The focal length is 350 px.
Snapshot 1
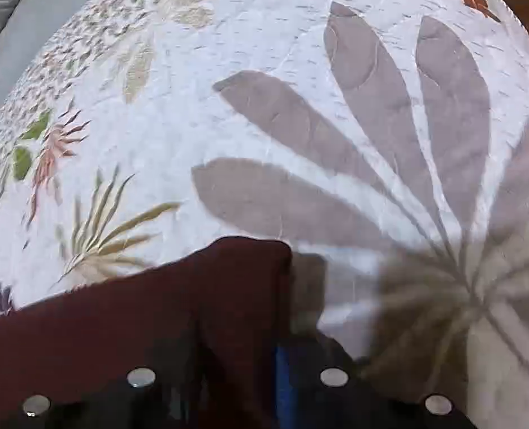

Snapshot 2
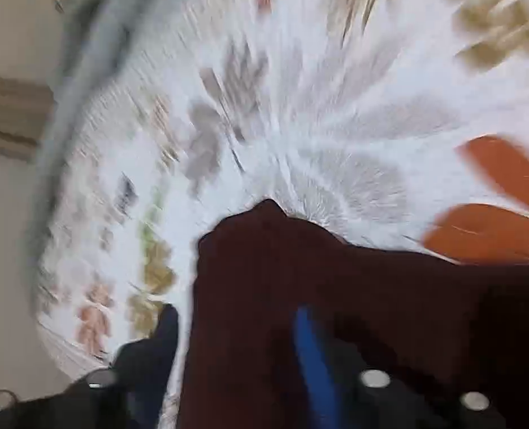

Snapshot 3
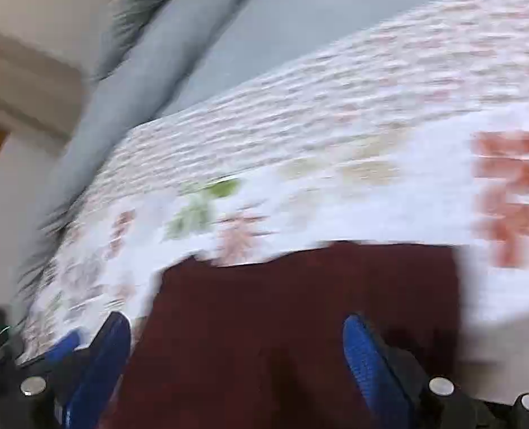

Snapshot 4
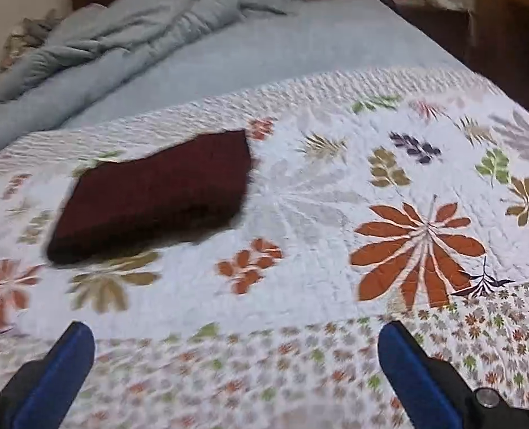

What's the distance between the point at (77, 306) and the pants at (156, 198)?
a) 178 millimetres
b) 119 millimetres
a
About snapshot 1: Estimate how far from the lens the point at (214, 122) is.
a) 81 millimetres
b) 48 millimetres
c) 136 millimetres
c
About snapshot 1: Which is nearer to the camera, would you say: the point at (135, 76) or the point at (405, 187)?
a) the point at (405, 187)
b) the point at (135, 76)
a
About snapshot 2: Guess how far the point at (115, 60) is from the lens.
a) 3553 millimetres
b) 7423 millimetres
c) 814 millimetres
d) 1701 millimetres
c
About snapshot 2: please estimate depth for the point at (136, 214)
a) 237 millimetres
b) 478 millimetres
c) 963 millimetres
b
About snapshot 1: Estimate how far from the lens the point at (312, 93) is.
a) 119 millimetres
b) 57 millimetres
a
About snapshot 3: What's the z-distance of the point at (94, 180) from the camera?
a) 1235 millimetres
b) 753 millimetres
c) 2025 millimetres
b
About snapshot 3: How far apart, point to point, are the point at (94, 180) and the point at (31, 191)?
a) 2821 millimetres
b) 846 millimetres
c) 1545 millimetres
b
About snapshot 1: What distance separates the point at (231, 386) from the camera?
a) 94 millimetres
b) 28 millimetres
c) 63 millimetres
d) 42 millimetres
a
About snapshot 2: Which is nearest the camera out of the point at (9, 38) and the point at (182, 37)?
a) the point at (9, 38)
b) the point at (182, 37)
b
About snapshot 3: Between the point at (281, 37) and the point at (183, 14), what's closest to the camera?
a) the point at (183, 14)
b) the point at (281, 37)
b
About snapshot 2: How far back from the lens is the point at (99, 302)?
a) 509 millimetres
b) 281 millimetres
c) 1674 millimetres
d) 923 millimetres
a
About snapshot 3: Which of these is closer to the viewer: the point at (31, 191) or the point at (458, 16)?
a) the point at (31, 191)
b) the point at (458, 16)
b
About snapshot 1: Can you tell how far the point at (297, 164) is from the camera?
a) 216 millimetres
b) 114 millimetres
b
